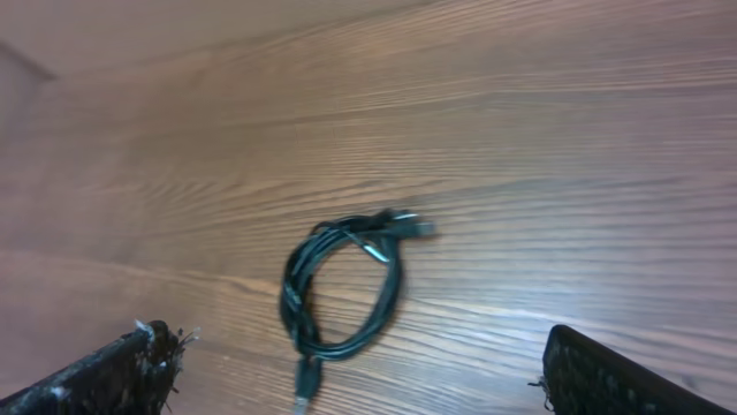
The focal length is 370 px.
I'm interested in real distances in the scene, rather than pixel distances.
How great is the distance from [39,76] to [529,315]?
1.062m

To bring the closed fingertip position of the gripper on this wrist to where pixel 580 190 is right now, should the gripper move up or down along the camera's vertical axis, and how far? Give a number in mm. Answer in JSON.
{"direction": "up", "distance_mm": 48}

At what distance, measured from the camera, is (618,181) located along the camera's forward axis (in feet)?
1.042

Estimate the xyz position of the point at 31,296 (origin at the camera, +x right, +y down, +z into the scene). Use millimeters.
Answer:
(-493, 135, 547)

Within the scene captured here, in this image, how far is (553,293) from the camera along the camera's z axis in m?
0.303

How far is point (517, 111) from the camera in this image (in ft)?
1.238

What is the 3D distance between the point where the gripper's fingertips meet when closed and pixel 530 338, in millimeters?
251

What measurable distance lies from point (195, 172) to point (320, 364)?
32.6cm

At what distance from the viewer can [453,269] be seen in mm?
340

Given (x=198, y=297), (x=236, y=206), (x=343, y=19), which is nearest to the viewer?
(x=198, y=297)

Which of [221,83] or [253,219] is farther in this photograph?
[221,83]

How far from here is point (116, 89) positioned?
692 millimetres

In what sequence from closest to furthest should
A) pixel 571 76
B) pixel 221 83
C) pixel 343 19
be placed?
pixel 571 76, pixel 343 19, pixel 221 83

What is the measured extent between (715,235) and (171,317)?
52.8 cm

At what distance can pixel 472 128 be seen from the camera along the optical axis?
0.388 metres

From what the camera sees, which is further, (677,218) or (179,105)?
(179,105)

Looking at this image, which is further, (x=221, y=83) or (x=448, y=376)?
(x=221, y=83)

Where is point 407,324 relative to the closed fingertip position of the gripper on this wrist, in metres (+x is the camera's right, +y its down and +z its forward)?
(0.038, 0.072, 0.241)

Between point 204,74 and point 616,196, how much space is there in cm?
59.4

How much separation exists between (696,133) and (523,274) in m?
0.186

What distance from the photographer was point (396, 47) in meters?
0.473

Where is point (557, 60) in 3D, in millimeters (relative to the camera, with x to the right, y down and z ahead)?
(199, -150, 383)

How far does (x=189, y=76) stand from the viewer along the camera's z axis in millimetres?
621

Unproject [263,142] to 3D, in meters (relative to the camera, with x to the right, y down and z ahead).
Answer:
(-0.135, -0.084, 0.494)

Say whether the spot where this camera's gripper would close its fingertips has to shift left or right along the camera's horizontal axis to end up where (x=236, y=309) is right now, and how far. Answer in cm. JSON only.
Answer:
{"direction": "left", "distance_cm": 14.1}

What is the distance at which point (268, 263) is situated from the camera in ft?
1.364

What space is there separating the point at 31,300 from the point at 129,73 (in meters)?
0.420
